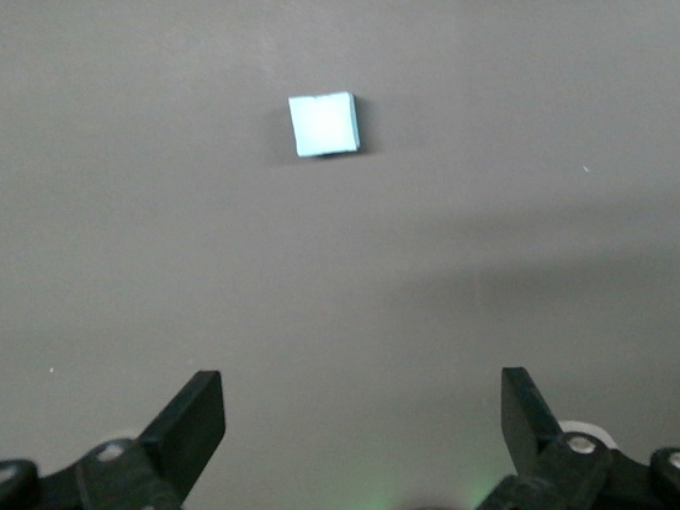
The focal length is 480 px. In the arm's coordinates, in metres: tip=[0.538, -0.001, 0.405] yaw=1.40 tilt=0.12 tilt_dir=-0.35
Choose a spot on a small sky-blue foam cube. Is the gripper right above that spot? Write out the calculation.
Small sky-blue foam cube: pixel (323, 118)
Going straight down, the gripper lands at: (392, 202)
Error right in the picture ≈ -0.068 m
Error up in the picture ≈ 0.097 m
Picture right, in the arm's axes = (cos(yaw), sin(yaw)) = (cos(1.40), sin(1.40)) = (0.170, 0.985)
Picture up, in the arm's axes = (-sin(yaw), cos(yaw)) = (-0.985, 0.170)
Move = error right * picture right + error up * picture up = -0.068 * (0.170, 0.985) + 0.097 * (-0.985, 0.170) = (-0.107, -0.050) m
Target = tip + move = (0.538, -0.001) + (-0.107, -0.050) = (0.431, -0.051) m
Length of the move = sqrt((-0.107)^2 + (-0.050)^2) = 0.118 m
Lined up (within 0.02 m)? 0.118 >= 0.02, so no
